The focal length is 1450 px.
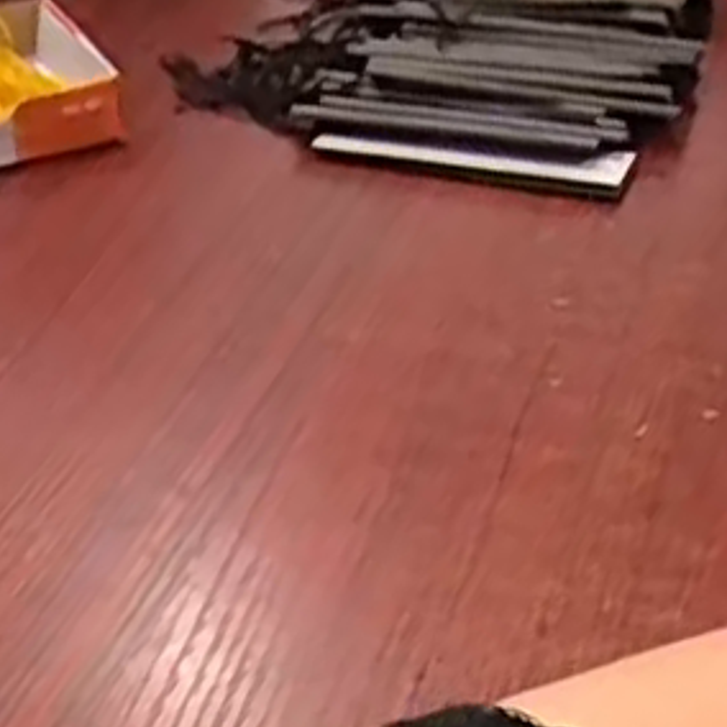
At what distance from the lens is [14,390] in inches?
18.83

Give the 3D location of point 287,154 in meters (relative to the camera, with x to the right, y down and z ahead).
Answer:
(-0.033, -0.089, 0.632)

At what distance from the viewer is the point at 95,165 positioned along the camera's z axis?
626 millimetres

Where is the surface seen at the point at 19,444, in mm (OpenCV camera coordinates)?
(-109, 25, 451)

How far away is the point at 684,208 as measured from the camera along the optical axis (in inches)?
22.49

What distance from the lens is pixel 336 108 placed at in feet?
2.082

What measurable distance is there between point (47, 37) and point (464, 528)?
39.1 cm

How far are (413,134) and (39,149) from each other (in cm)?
16.0

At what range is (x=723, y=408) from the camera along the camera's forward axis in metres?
0.466

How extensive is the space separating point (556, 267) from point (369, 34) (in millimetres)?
200

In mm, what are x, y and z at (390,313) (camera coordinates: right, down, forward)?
(9, -17, 512)

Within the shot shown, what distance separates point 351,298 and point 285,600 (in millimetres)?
164

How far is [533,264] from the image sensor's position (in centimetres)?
53.9

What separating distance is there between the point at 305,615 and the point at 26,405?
14.3 centimetres

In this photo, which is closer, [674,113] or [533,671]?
[533,671]

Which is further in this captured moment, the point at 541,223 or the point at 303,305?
the point at 541,223

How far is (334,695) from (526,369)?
6.31 inches

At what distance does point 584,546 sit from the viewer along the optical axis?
1.338ft

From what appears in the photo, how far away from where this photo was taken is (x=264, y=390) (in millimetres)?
473

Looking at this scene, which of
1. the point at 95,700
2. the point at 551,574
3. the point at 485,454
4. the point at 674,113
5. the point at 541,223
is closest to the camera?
the point at 95,700

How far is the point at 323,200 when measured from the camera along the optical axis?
1.972 feet

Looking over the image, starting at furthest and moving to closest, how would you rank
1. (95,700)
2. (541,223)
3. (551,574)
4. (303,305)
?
(541,223), (303,305), (551,574), (95,700)

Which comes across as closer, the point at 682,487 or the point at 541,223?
the point at 682,487
